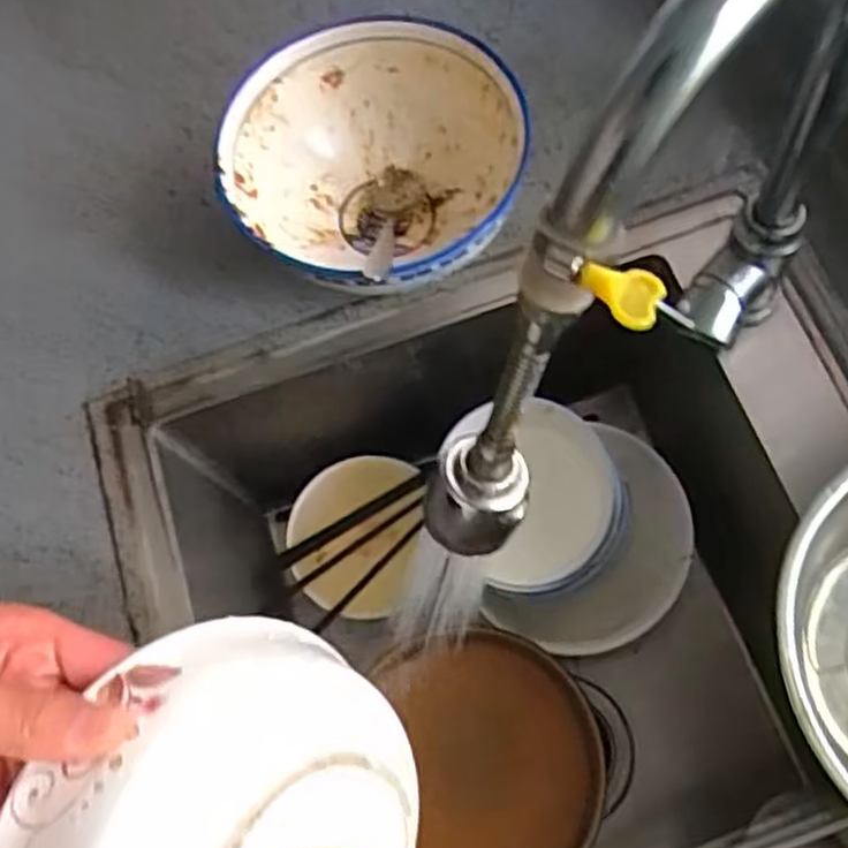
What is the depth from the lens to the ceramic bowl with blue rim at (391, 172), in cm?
51.5
